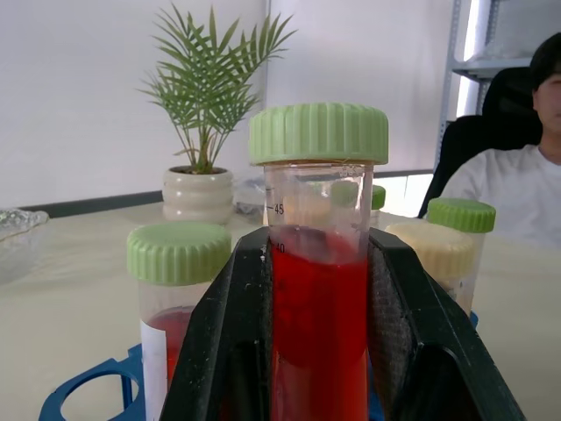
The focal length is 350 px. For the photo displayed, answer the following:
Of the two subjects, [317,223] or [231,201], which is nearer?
[317,223]

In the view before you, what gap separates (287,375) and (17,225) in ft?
1.26

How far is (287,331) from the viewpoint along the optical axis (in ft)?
0.27

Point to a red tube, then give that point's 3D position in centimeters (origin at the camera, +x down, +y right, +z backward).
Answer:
[317,297], at (1.9, 0.8, -7.9)

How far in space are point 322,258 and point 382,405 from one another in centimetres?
3.2

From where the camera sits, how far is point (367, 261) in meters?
0.08

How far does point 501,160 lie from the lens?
0.88 metres

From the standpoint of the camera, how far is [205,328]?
0.203 feet

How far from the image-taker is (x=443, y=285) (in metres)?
0.14

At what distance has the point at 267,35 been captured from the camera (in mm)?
454

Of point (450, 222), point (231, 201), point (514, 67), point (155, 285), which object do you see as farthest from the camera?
point (514, 67)

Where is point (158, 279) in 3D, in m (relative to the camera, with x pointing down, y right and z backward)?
(0.021, -0.039, -0.111)

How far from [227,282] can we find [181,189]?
0.41m

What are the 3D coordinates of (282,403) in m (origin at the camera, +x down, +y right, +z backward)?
(0.048, 0.001, -0.087)

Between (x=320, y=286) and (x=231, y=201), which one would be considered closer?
(x=320, y=286)

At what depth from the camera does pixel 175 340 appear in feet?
0.40

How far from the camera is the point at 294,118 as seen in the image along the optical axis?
0.235 feet

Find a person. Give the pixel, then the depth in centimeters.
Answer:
(526, 166), 84.8 centimeters
